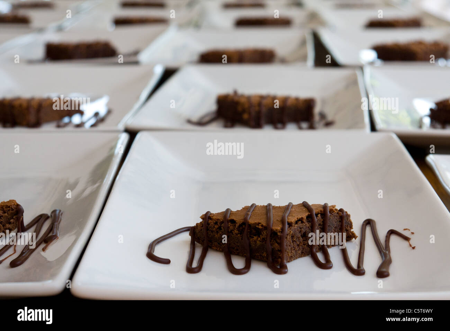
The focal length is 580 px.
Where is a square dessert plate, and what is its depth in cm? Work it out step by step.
Position in the image: (252, 80)
Opposite edges: (130, 118), (364, 91)
Apparent span = sqrt((364 - 130)^2 + (118 - 91)^2) = 236 px
Real span: about 20.9 cm
Depth = focal length * real span / apparent span = 580 * 20.9 / 236 = 51.4 cm
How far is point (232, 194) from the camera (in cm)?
36.8
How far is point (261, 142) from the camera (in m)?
0.40
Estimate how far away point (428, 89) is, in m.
0.52
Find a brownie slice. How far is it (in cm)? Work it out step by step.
Position in the image: (261, 230)
Opposite edges: (190, 234), (352, 225)
Apparent span = sqrt((352 - 190)^2 + (234 - 225)^2) = 162 px
Real span: about 8.9 cm
Depth = focal length * real span / apparent span = 580 * 8.9 / 162 = 31.9 cm
